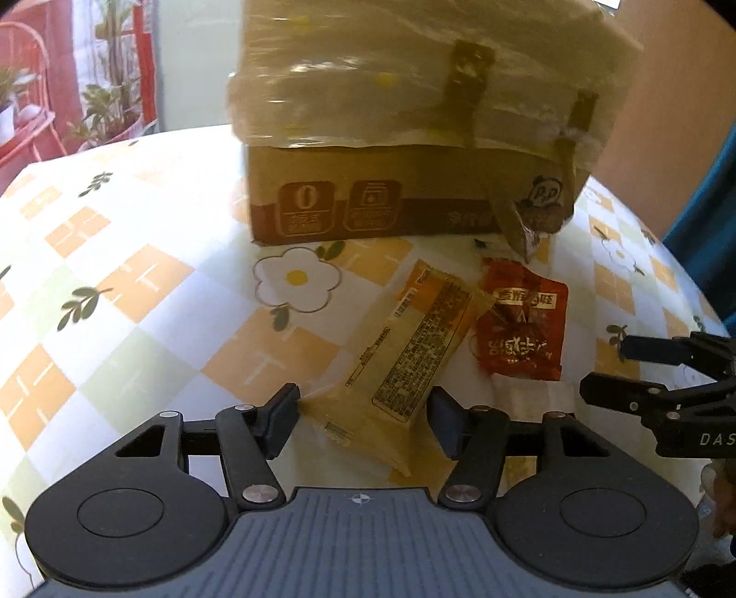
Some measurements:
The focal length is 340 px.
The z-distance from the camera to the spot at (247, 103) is 0.14 meters.
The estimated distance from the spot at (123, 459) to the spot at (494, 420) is 0.10 meters.
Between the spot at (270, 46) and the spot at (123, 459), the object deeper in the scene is the spot at (270, 46).
